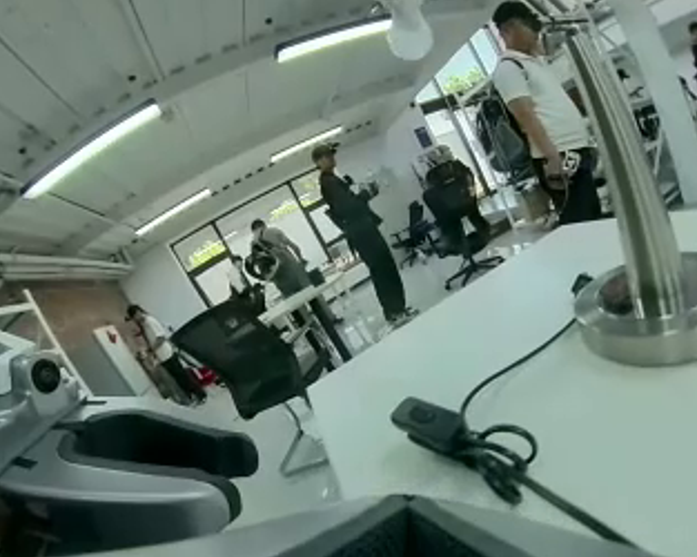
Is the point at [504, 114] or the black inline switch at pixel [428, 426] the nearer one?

black inline switch at pixel [428, 426]

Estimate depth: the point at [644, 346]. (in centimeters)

17.4

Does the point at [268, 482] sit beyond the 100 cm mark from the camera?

yep

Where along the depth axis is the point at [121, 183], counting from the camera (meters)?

3.561

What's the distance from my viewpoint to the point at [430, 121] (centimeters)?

466.2

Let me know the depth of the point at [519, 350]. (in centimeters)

28.9

